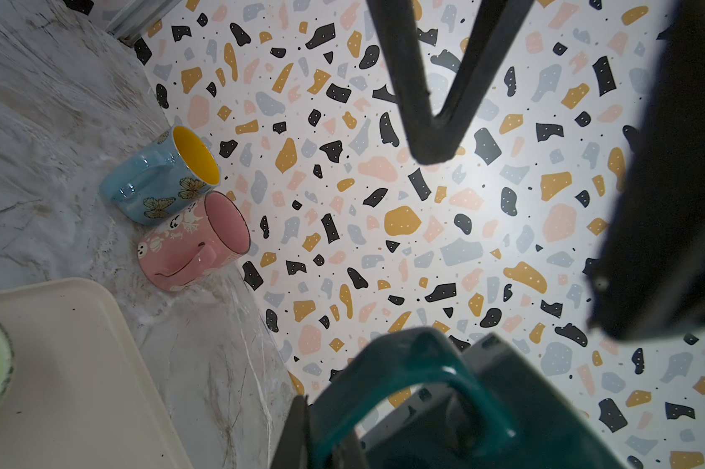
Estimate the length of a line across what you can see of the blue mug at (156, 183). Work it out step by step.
True span ≈ 13.5 cm
Opposite edges: (121, 210), (206, 147)
Span in the image = √((206 − 121)² + (210 − 147)²) = 106 px
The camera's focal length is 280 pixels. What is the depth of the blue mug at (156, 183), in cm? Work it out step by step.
Depth = focal length × true span ÷ span in the image = 280 × 13.5 ÷ 106 = 35.7 cm
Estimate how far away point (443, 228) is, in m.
0.526
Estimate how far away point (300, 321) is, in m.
0.598
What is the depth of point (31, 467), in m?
0.199
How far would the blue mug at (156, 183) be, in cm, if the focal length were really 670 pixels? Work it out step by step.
Depth = focal length × true span ÷ span in the image = 670 × 13.5 ÷ 106 = 85.3 cm
